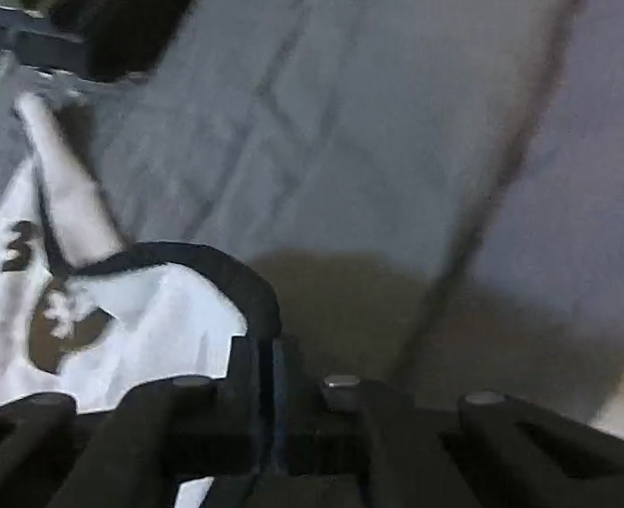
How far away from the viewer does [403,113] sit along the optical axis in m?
0.28

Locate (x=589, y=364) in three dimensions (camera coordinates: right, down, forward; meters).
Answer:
(0.090, 0.037, 0.200)

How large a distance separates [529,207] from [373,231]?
6.7 centimetres

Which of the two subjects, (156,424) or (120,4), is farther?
(120,4)

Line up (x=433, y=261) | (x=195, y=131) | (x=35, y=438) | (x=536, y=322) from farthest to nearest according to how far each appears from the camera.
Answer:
(x=195, y=131) → (x=433, y=261) → (x=536, y=322) → (x=35, y=438)

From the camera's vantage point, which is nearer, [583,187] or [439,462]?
[439,462]

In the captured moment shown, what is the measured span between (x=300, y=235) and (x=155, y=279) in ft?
0.28

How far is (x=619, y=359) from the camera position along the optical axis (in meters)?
0.19

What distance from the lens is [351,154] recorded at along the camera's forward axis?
0.978 ft

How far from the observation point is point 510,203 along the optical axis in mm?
240

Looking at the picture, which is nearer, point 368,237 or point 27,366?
point 368,237

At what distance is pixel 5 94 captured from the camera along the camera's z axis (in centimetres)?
101.8

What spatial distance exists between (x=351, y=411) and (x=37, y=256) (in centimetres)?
45.3

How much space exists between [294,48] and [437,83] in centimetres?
12.3

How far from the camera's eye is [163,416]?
0.09 metres

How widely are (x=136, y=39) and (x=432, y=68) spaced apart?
32.6cm

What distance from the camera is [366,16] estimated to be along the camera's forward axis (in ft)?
1.08

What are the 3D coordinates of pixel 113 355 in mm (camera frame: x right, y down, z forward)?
(-106, 56, 343)

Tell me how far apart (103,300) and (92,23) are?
0.807 feet

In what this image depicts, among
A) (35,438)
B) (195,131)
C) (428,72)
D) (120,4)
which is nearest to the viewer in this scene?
(35,438)

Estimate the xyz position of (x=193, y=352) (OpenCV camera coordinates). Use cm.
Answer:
(-5.2, 4.4, 28.8)

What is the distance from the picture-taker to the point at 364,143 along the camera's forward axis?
294 millimetres

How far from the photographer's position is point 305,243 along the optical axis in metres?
0.29
